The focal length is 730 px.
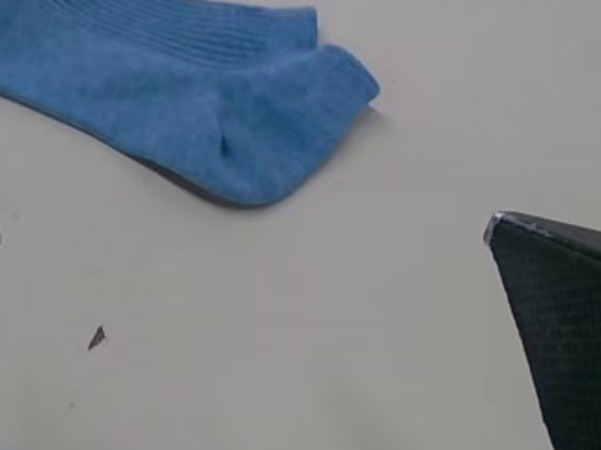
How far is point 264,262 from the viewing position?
0.220 m

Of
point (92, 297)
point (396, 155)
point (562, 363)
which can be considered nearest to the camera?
point (562, 363)

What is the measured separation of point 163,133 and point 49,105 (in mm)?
42

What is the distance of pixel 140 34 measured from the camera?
0.262 m

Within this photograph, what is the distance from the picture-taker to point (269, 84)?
248mm

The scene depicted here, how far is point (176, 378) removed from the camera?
0.193 metres

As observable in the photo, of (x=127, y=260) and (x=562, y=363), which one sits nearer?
(x=562, y=363)

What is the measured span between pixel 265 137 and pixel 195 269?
0.177ft

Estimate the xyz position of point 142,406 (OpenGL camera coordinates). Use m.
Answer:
(-0.040, -0.046, -0.187)

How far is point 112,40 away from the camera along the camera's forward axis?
0.257m

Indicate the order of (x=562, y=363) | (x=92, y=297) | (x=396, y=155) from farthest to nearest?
(x=396, y=155) > (x=92, y=297) > (x=562, y=363)

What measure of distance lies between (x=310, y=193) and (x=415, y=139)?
0.050m

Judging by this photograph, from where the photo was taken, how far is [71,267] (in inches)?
7.97

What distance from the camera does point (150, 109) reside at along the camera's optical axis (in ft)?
0.779

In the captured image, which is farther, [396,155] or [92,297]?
[396,155]

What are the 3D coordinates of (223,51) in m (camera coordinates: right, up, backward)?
(-0.028, 0.063, -0.262)

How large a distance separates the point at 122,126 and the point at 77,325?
0.236ft

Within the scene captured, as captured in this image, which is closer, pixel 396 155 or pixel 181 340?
pixel 181 340

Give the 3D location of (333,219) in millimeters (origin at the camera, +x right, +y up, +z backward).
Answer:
(10, 2, -235)

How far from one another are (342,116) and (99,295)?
3.97 inches

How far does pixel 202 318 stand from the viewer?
204 mm

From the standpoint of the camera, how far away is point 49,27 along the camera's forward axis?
0.254m

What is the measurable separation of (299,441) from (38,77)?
0.477 feet
